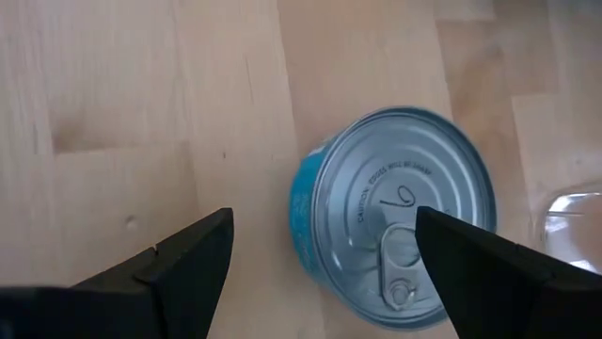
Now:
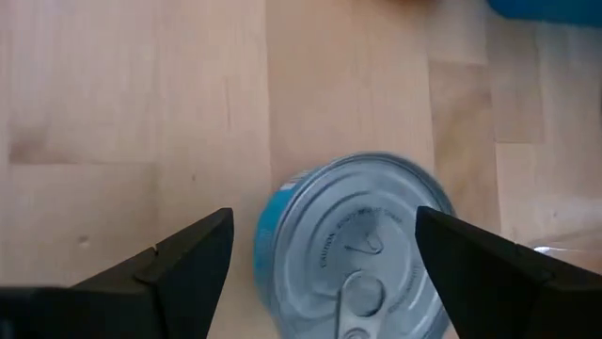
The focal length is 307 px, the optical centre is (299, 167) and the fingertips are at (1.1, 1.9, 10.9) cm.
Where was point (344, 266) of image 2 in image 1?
[381, 219]
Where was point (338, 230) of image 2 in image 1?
[370, 186]
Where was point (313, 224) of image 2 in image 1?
[346, 183]
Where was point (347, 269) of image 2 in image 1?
[384, 222]
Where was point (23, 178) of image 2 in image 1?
[68, 165]
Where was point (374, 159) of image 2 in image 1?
[396, 115]
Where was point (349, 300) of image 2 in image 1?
[389, 252]
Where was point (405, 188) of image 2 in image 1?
[430, 141]
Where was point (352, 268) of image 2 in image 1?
[388, 221]
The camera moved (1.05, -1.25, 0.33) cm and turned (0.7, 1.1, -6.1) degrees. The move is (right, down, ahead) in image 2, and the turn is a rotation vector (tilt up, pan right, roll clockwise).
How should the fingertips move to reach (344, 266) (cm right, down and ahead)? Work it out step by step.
Same point in image 1: (381, 219)
Lens distortion: small
With the camera's turn undone = (381, 219) rotated by (-0.7, -1.1, 6.1) degrees = (369, 231)
Shift in y = 231 − 266 = -35 px
Pixels from centre = 231 − 167 = 64 px
Depth = (focal length × move down − pixels from centre × move ahead) ÷ shift = (307 × (-1.25) − 64 × 0.33) ÷ (-35) = (-383.75 − 21.12) ÷ (-35) = -404.87 ÷ (-35) = 11.6 cm
Right of the camera = (x − centre x) × depth ÷ focal length = (344 − 299) × 11.6 ÷ 307 = 1.7 cm
Down from the camera = (y − centre y) × depth ÷ focal length = (266 − 167) × 11.6 ÷ 307 = 3.7 cm
From the fingertips = (right, down, depth) − fingertips = (1.7, 3.7, 11.6) − (1.1, 1.9, 10.9) = (0.6, 1.8, 0.7) cm
Between the fingers? no
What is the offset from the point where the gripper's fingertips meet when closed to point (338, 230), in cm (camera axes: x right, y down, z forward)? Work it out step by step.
Same point in image 1: (370, 186)
Lens distortion: small
With the camera's turn undone = (370, 186) rotated by (-0.7, -1.1, 6.1) degrees = (361, 197)
Shift in y = 197 − 230 = -33 px
Pixels from centre = 197 − 167 = 30 px
Depth = (focal length × move down − pixels from centre × move ahead) ÷ shift = (307 × (-1.25) − 30 × 0.33) ÷ (-33) = (-383.75 − 9.9) ÷ (-33) = -393.65 ÷ (-33) = 11.9 cm
Right of the camera = (x − centre x) × depth ÷ focal length = (338 − 299) × 11.9 ÷ 307 = 1.5 cm
Down from the camera = (y − centre y) × depth ÷ focal length = (230 − 167) × 11.9 ÷ 307 = 2.4 cm
From the fingertips = (right, down, depth) − fingertips = (1.5, 2.4, 11.9) − (1.1, 1.9, 10.9) = (0.4, 0.5, 1.0) cm
Between the fingers? maybe
